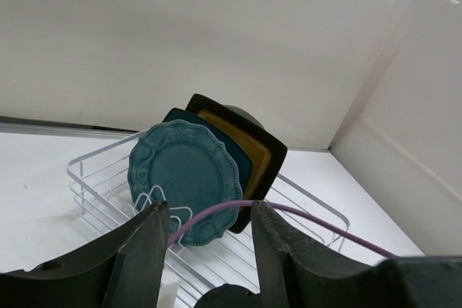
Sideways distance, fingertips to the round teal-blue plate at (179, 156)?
0.059 m left
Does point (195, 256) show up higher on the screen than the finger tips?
no
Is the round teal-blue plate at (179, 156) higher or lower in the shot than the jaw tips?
higher
